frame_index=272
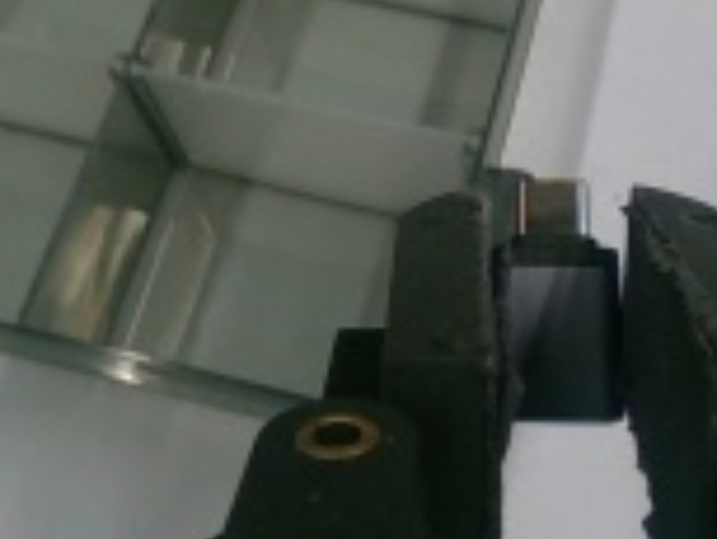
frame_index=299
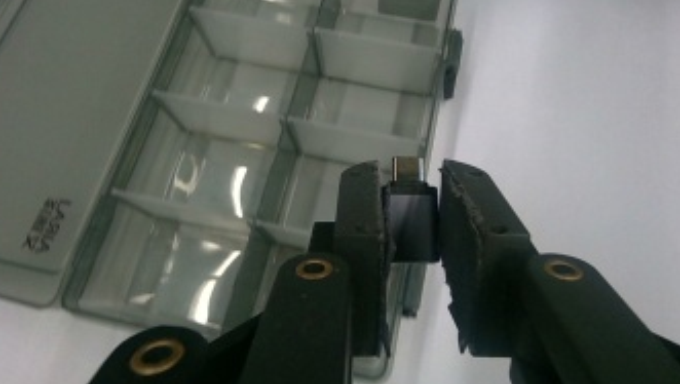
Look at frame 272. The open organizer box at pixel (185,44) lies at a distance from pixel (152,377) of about 7 cm.
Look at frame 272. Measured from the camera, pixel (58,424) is 21 cm away.
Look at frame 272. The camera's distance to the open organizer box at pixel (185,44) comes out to 21 cm.
